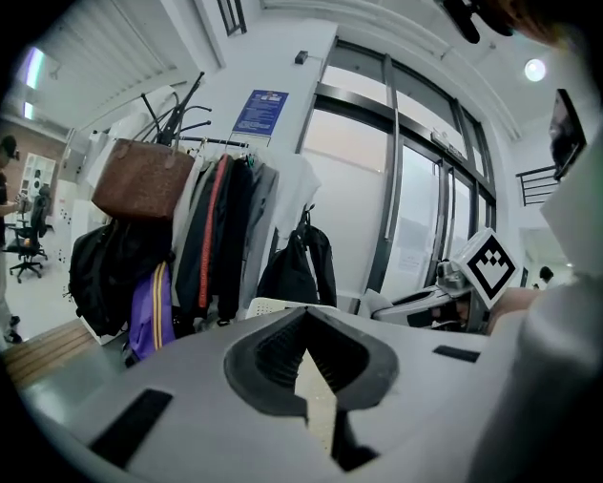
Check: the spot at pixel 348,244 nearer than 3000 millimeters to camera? Yep
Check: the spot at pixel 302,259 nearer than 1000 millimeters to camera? Yep
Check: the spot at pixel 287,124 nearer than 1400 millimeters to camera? Yep
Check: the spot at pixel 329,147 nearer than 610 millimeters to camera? Nope
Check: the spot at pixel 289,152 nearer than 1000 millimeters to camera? Yep
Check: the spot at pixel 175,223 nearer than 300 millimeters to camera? Nope
